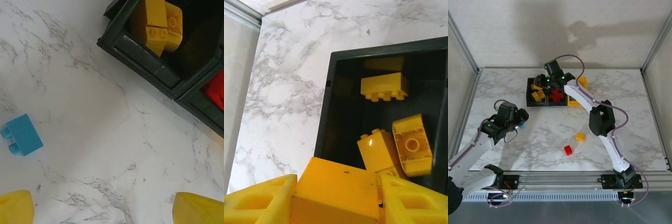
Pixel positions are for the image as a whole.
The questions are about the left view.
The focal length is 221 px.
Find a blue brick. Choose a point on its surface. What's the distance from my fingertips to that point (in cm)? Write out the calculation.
Where the fingertips would meet: pixel (103, 202), depth: about 9.5 cm
Blue brick: pixel (21, 135), depth: about 18.2 cm
Forward = object depth - fingertip depth = 18.2 - 9.5 = 8.7 cm
Right of the fingertips: about -6.7 cm
Down from the fingertips: about -2.9 cm
Straight-line distance = sqrt(forward^2 + right^2 + down^2) = sqrt(8.7^2 + (-6.7)^2 + (-2.9)^2) = 11.4 cm
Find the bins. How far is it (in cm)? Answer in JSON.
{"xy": [186, 85], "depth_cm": 25.9}
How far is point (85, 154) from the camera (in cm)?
24.5
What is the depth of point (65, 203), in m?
0.232
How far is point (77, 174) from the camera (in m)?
0.239
